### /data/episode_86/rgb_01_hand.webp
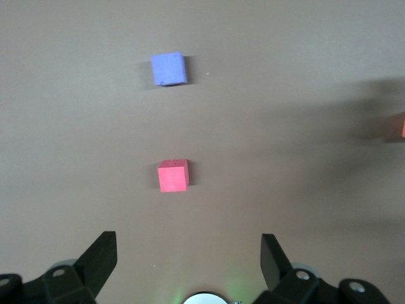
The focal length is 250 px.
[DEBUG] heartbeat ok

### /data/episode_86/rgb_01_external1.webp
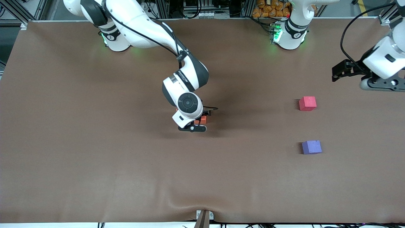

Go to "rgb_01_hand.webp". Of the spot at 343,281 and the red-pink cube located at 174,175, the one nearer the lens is the spot at 343,281.
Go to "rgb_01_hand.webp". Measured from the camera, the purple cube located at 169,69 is fifty centimetres away.
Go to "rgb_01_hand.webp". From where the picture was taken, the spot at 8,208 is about sixty-six centimetres away.
